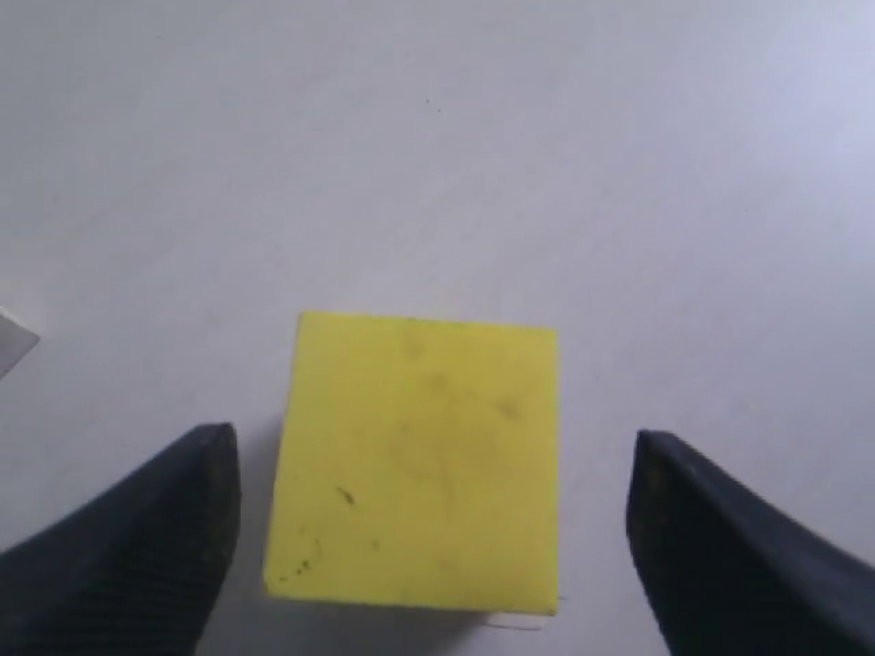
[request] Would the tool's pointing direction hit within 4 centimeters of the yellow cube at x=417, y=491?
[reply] Yes
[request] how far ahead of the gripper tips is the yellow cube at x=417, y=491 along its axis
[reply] Close to 16 millimeters.
